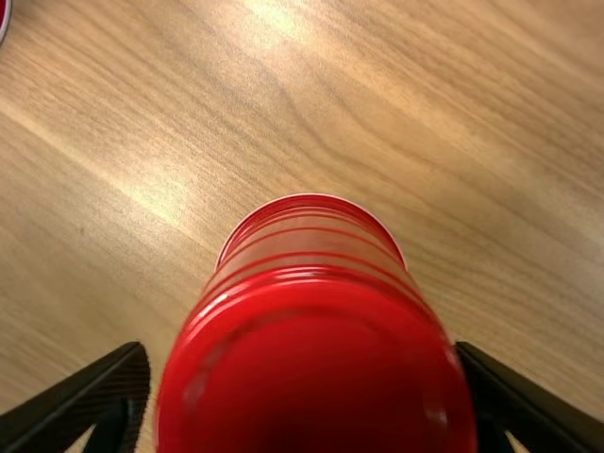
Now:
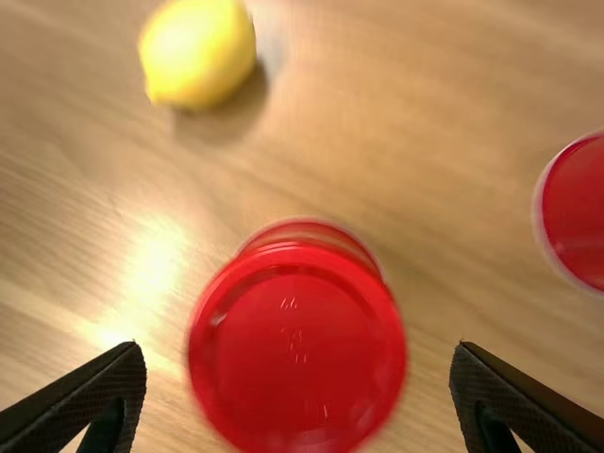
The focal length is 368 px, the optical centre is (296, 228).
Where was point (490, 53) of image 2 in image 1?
out of view
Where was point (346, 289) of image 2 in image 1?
moved
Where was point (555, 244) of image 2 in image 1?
out of view
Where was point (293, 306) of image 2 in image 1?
moved
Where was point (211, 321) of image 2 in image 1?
moved
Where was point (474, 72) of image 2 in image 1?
out of view
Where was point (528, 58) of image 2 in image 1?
out of view
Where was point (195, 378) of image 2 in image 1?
moved
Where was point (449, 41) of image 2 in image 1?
out of view
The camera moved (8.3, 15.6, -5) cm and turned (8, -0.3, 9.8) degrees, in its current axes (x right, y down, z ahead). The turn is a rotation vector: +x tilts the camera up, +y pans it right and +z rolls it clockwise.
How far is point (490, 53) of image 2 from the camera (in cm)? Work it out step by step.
In image 1: out of view, so can't triangulate
Depth ~ 21.6 cm
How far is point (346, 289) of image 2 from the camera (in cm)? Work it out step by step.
In image 1: it moved, so can't triangulate
Depth ~ 9.8 cm
